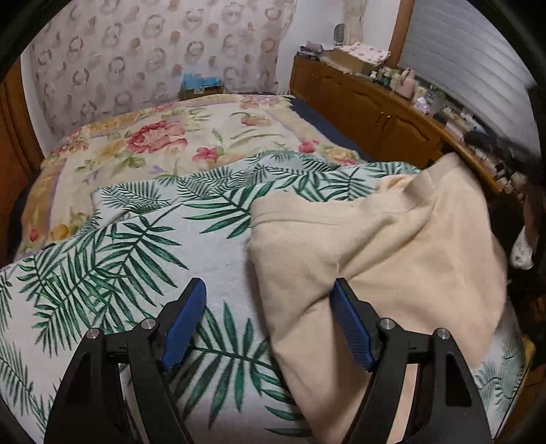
| beige garment pixel | (392, 260) |
| can see the floral bedspread | 1 |
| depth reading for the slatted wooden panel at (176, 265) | slatted wooden panel not found |
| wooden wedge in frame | 0 |
| pixel of the wooden sideboard | (375, 116) |
| spatial distance pixel (351, 169) to pixel (175, 170) | 20.9 inches |
| lens-to-pixel (200, 209) distance | 6.3 inches |
